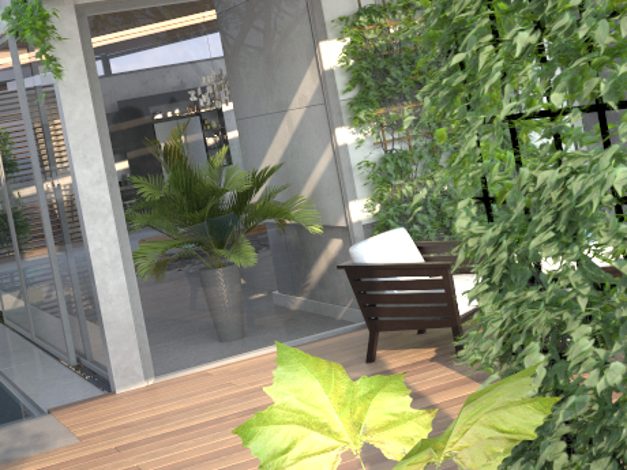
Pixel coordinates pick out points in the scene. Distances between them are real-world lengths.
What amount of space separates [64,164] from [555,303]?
6.23 m

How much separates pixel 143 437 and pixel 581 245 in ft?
15.0

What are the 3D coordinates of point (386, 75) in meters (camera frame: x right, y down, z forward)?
(0.53, -1.17, 8.77)

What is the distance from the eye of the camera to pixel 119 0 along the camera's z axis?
825 centimetres

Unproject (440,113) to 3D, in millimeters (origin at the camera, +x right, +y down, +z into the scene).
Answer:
(368, -351, 3473)

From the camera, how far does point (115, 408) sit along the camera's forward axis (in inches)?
311

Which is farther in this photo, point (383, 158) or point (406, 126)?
point (383, 158)

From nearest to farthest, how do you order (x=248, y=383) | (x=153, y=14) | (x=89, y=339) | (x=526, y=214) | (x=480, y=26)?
1. (x=480, y=26)
2. (x=526, y=214)
3. (x=248, y=383)
4. (x=153, y=14)
5. (x=89, y=339)

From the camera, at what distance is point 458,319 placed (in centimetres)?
743

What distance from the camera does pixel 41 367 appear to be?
10.1 meters

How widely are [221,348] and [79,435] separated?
156 cm

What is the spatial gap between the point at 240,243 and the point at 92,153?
1255 mm

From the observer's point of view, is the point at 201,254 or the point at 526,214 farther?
the point at 201,254

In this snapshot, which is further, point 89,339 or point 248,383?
point 89,339

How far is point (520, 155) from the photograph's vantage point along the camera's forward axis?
314 centimetres

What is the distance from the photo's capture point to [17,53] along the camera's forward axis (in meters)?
9.54

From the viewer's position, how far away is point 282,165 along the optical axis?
28.8ft

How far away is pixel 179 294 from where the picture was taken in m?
8.52

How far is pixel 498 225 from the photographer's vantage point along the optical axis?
3300 millimetres

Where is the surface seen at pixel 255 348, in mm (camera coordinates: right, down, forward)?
(-414, 803, 8750)

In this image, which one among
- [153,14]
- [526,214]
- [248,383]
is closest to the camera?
[526,214]

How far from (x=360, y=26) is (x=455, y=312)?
2.46 m

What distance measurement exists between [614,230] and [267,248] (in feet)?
19.7
